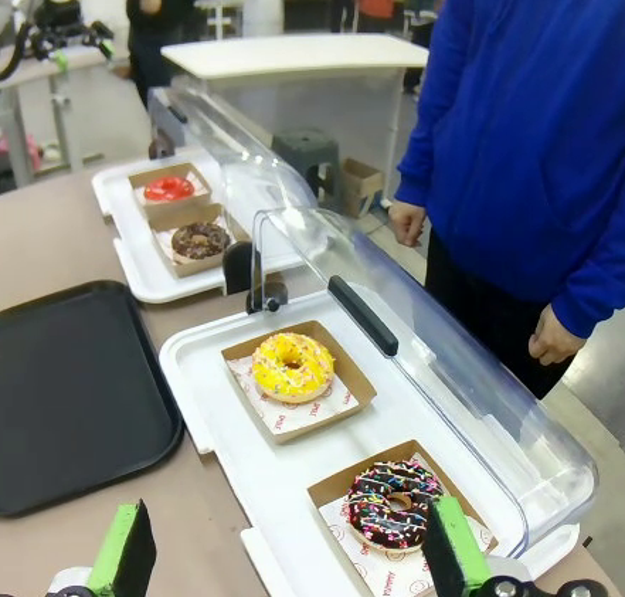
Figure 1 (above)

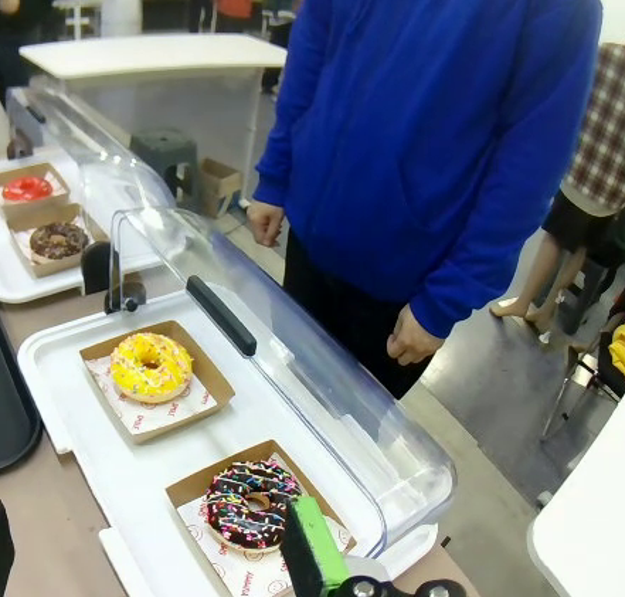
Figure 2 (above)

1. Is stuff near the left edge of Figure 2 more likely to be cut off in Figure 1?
No
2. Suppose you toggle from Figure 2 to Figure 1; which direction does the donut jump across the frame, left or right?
Right
